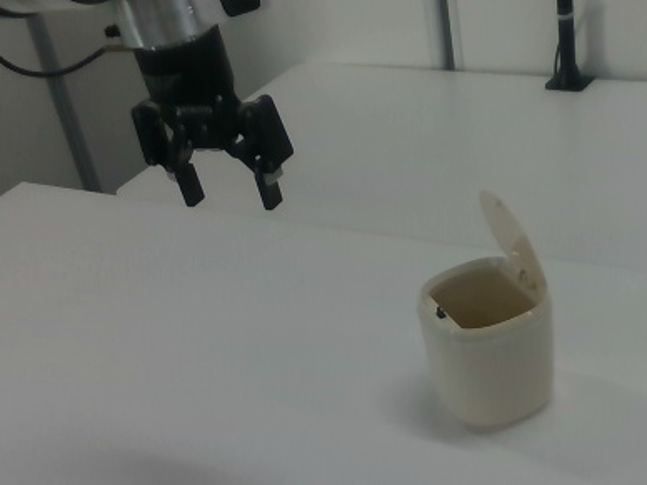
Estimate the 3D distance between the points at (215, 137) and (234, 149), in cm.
1.9
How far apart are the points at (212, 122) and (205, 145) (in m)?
0.030
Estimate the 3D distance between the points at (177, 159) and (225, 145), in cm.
6.8
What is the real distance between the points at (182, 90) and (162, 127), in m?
0.100
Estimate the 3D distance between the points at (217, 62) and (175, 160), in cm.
11.8
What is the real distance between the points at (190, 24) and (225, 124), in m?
0.094
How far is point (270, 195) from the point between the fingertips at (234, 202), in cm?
5.3
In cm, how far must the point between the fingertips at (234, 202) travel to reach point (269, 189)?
5.6
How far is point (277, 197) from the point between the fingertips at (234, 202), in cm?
5.8
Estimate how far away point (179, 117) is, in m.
0.904
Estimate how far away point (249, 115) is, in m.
0.865
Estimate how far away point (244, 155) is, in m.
0.895
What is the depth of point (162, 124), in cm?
93.4
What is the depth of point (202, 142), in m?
0.909
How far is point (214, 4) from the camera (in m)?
0.832
